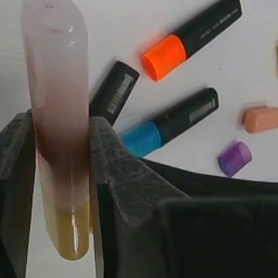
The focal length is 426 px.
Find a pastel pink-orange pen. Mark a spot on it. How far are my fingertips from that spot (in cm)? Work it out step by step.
Where the fingertips would meet: pixel (62, 123), depth ≈ 14.9 cm
Pastel pink-orange pen: pixel (54, 72), depth ≈ 12.1 cm
Ahead = object depth - fingertip depth = 12.1 - 14.9 = -2.8 cm
Right of the fingertips ≈ -0.1 cm
Down from the fingertips ≈ -1.8 cm
Distance = √(ahead² + right² + down²) = √((-2.8)² + (-0.1)² + (-1.8)²) = 3.3 cm
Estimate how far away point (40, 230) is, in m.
0.343
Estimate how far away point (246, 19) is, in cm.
39.0
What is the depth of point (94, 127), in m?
0.131
